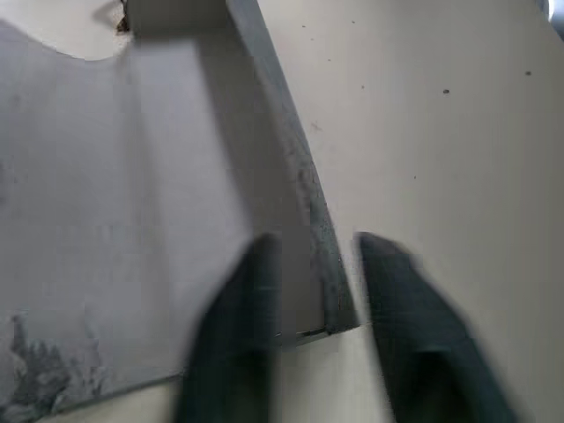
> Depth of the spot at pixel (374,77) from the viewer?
6.2 in.
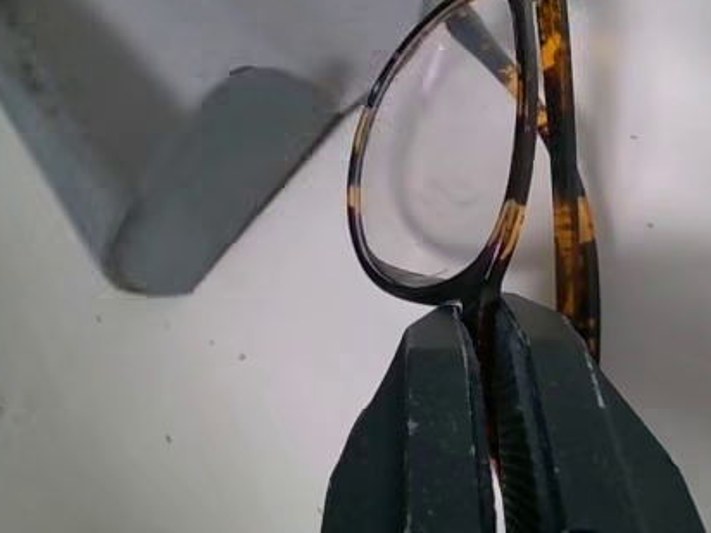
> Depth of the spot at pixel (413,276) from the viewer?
4.9 in.
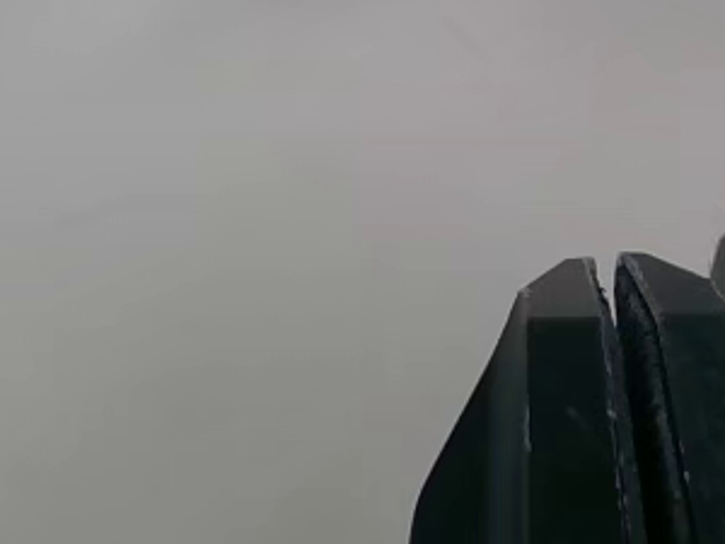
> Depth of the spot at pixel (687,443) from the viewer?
2.5 in.
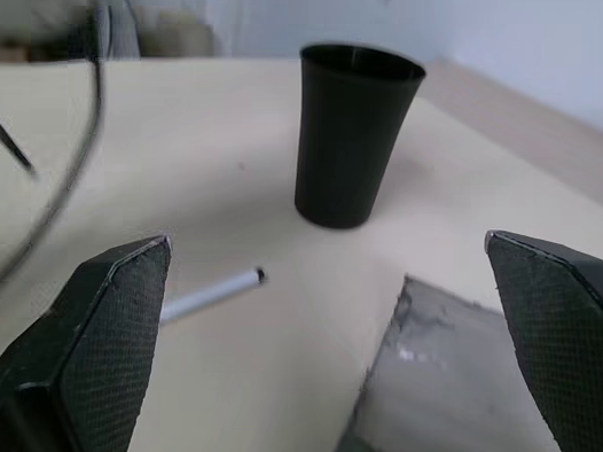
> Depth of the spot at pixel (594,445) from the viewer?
2.6 in.
